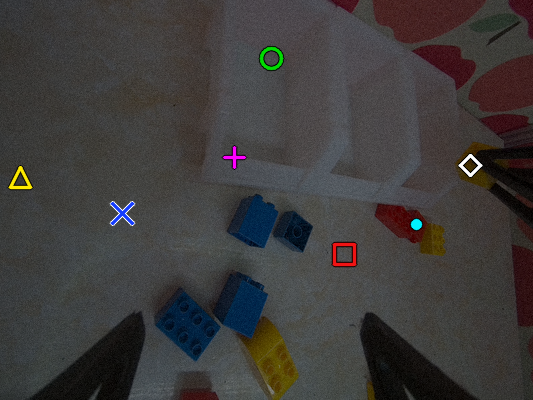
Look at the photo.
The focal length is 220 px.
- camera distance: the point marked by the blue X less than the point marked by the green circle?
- yes
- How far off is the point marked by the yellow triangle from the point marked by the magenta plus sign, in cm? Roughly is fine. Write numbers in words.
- sixteen centimetres
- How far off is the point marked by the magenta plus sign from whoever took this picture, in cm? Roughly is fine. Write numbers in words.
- twenty centimetres
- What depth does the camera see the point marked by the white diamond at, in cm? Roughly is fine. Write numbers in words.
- twenty-three centimetres
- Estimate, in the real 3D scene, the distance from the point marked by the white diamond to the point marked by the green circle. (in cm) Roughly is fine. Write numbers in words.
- twenty-four centimetres
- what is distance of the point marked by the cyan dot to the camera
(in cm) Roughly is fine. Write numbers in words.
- thirty-seven centimetres
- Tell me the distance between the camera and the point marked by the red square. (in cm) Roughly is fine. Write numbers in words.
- thirty-one centimetres
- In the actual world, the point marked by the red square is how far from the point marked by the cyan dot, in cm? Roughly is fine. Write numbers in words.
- fifteen centimetres
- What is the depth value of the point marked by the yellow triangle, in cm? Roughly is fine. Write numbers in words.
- sixteen centimetres
